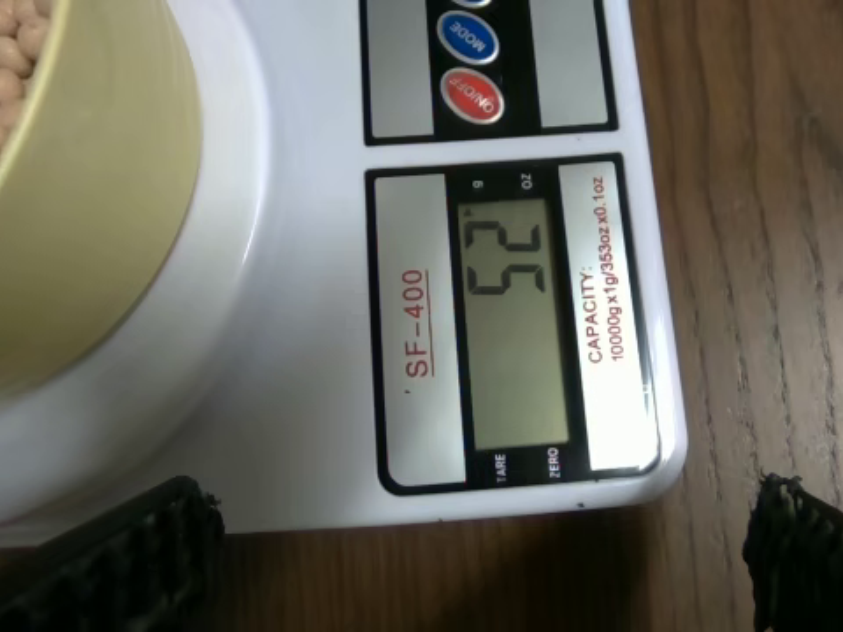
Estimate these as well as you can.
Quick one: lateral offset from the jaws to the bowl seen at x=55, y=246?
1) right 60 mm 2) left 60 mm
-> 2
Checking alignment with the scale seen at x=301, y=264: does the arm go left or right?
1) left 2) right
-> 1
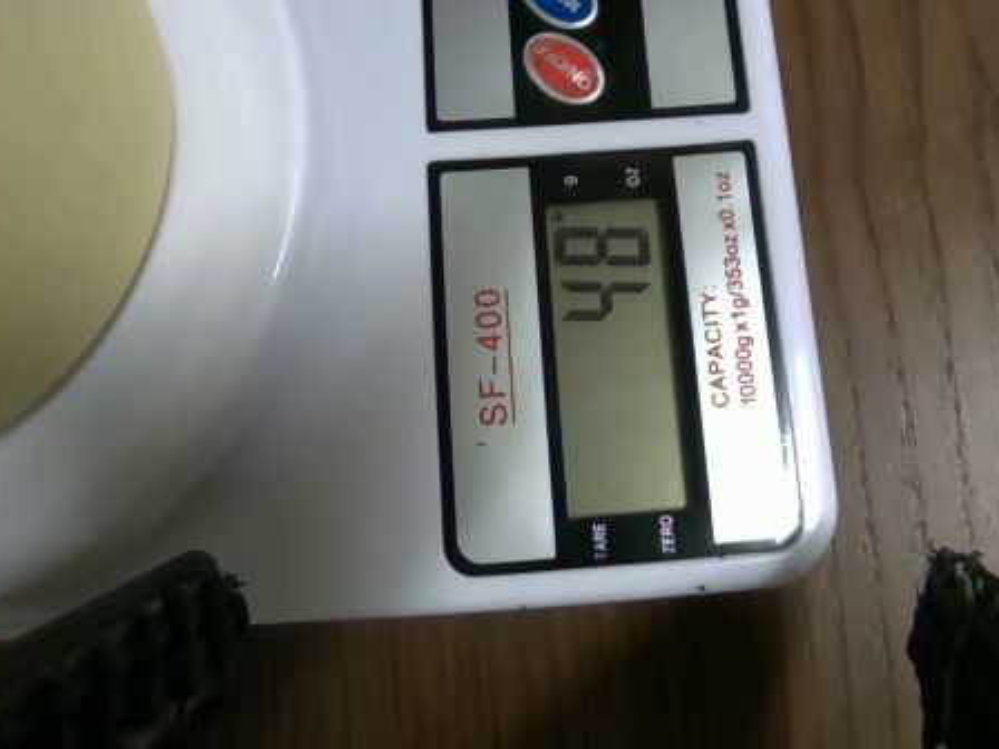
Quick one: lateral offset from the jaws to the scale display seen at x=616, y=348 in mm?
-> right 6 mm
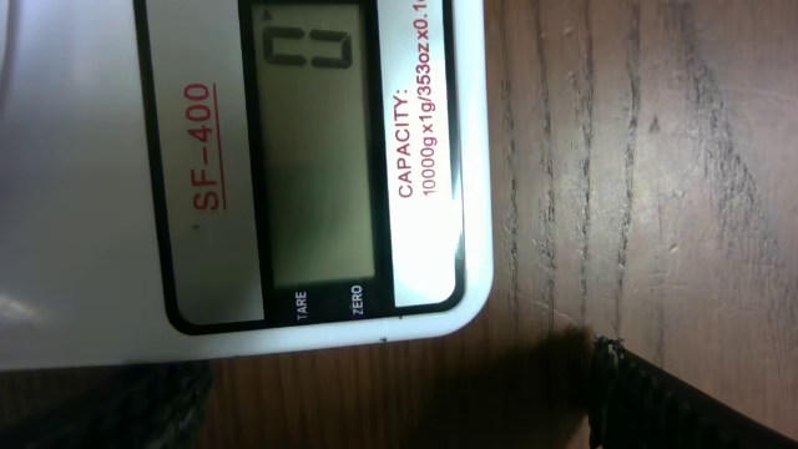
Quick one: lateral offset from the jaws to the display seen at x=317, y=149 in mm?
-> left 15 mm
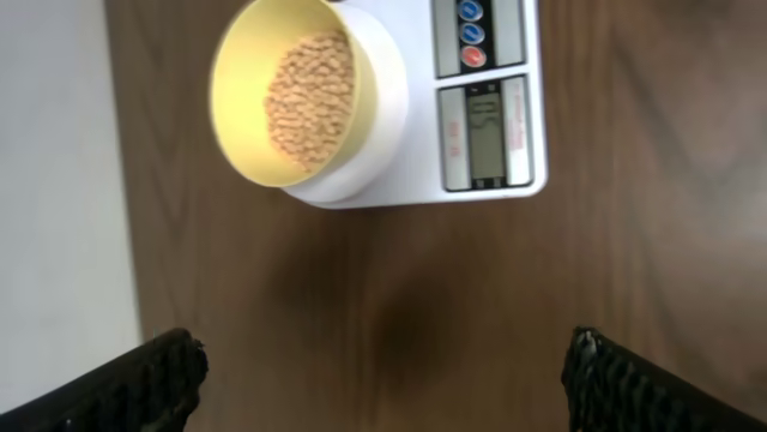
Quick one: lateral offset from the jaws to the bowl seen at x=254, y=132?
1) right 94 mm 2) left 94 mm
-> 2
